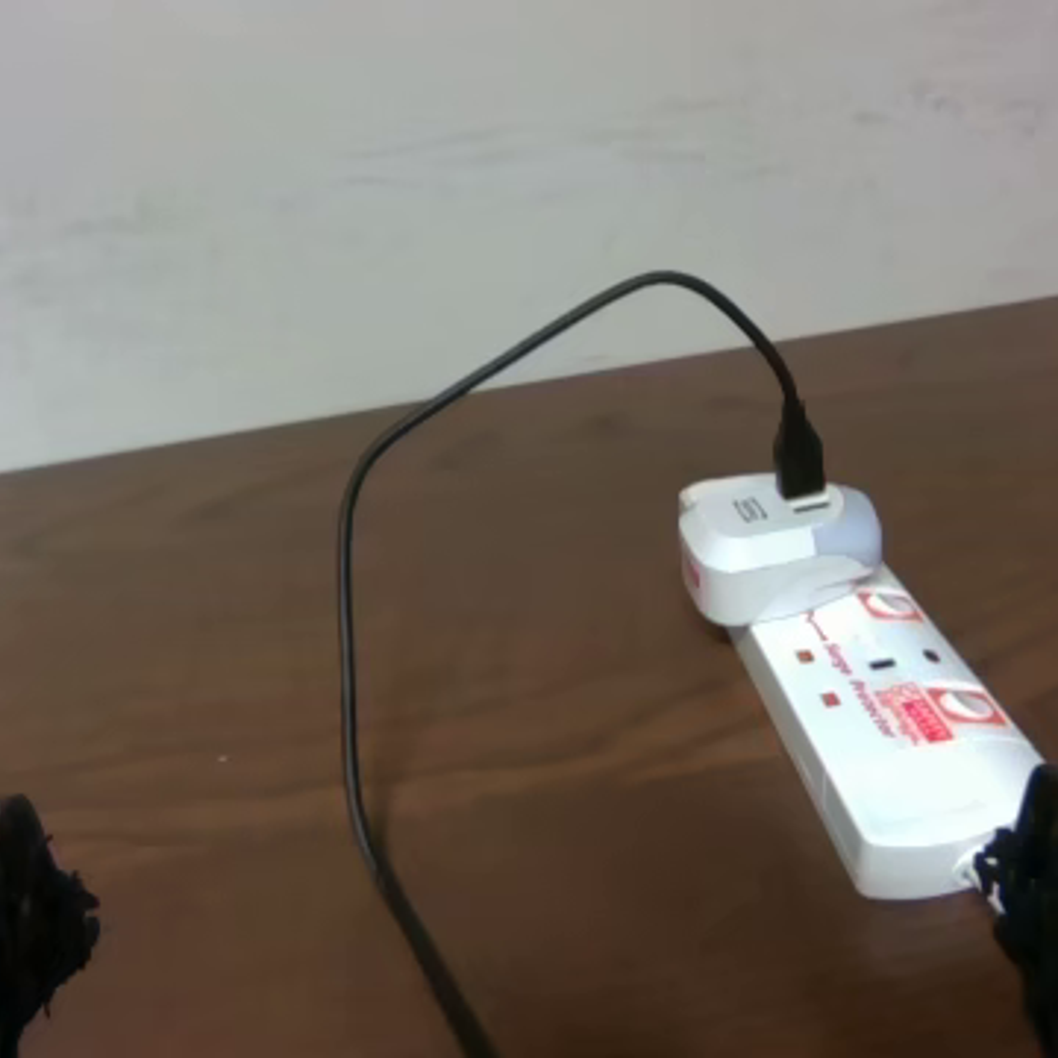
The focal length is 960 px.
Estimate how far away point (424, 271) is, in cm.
58.0
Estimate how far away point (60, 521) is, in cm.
54.7
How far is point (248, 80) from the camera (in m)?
0.516
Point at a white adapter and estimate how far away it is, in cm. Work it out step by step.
Pixel: (774, 553)
Opposite edges: (682, 558), (881, 533)
Apparent span = sqrt((881 - 682)^2 + (558 - 533)^2) = 201 px
True span ≈ 6.9 cm
Distance from the camera = focal length * true span / apparent span = 960 * 6.9 / 201 = 33.0 cm
